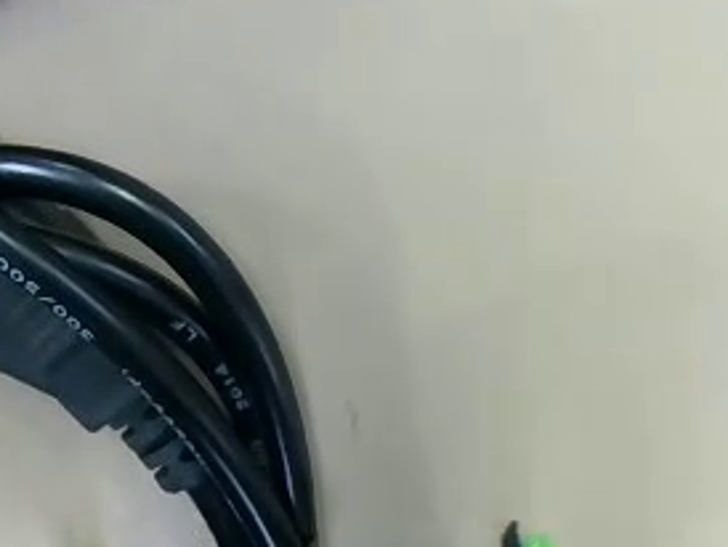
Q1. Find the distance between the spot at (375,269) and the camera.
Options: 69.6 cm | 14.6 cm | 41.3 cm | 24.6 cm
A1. 14.6 cm

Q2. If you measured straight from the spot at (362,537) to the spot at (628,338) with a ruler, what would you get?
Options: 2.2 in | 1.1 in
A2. 2.2 in

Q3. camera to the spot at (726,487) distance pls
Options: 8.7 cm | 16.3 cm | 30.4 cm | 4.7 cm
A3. 16.3 cm

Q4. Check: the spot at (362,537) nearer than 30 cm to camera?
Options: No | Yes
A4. Yes

